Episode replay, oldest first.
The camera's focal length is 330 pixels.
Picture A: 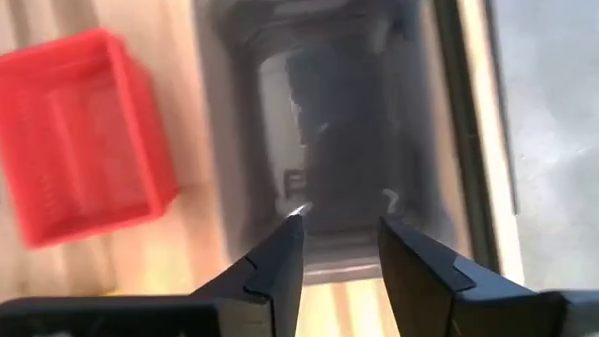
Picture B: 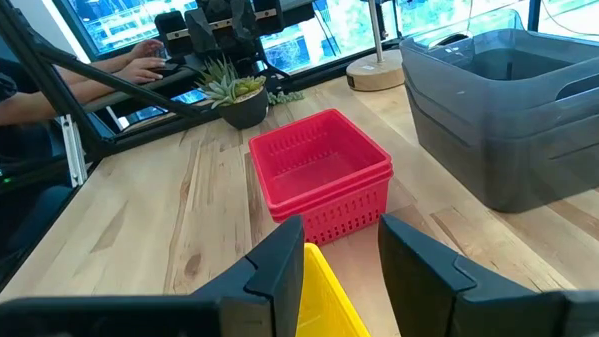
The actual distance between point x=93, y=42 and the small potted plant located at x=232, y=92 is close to 3.42 m.
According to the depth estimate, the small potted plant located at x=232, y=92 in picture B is 0.59 m from the camera.
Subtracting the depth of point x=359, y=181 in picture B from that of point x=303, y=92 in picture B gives 0.44 m.
